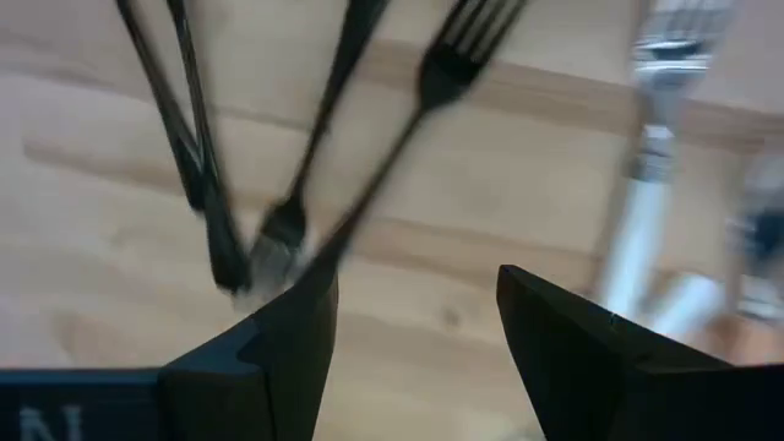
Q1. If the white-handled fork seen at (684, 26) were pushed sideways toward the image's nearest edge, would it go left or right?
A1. right

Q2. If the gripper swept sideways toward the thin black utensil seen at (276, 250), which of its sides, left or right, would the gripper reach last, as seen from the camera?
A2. left

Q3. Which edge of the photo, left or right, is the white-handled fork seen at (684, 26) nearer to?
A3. right

